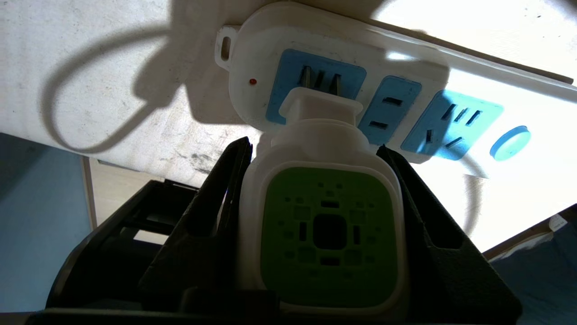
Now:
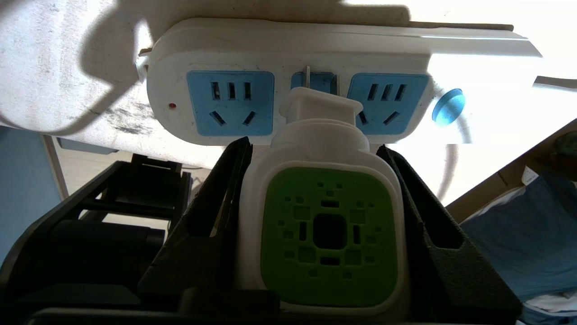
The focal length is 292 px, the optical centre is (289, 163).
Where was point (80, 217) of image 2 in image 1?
[120, 235]
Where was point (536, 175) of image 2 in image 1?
[565, 221]
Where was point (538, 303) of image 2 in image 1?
out of view
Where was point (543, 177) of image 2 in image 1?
[571, 224]
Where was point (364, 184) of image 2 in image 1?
on the gripper
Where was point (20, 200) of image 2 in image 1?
[53, 208]
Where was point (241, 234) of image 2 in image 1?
on the gripper
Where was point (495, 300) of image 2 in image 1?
on the gripper
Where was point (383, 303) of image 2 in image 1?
on the gripper
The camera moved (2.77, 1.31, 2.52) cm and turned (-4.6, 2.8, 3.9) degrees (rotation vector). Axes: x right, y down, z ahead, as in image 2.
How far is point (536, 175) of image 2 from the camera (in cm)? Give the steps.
Match in image 1: (565, 221)
Lens distortion: small
Without the rotation = (565, 221) rotated by (4.6, -2.8, -3.9) degrees = (539, 178)
Shift in x = 539 - 536 = 3 px, too small to triangulate
Depth by eye ≈ 97.4 cm
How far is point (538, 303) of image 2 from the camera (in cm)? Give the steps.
Match in image 1: out of view, so can't triangulate
Depth by eye ≈ 115.4 cm
